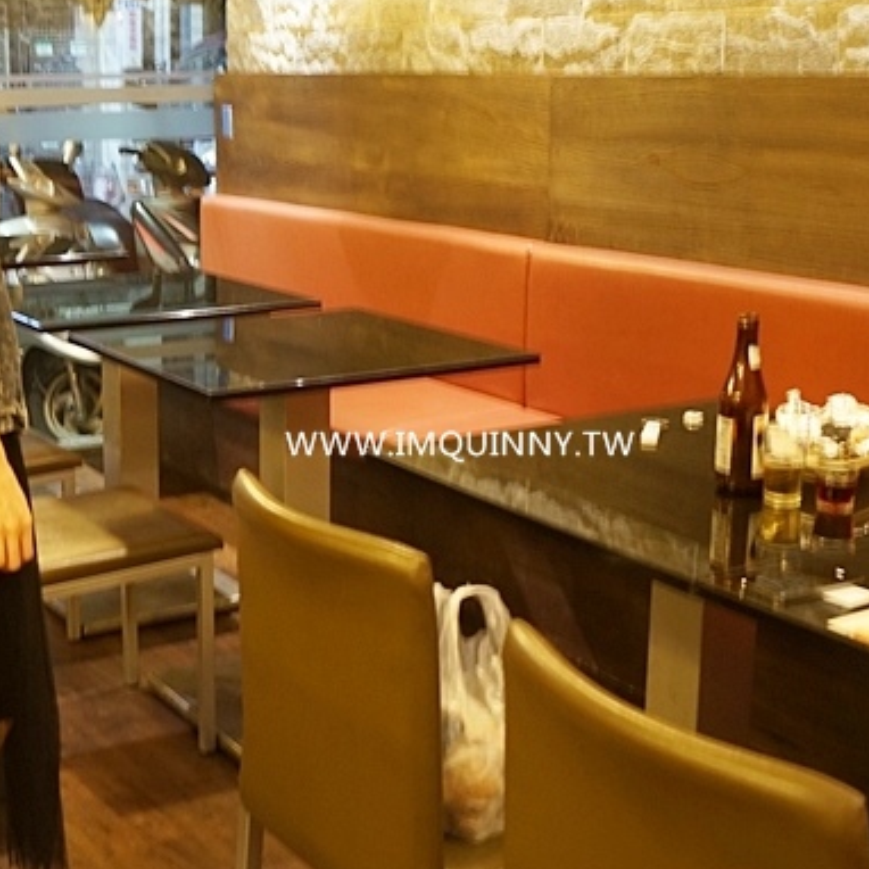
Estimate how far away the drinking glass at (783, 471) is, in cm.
206.9
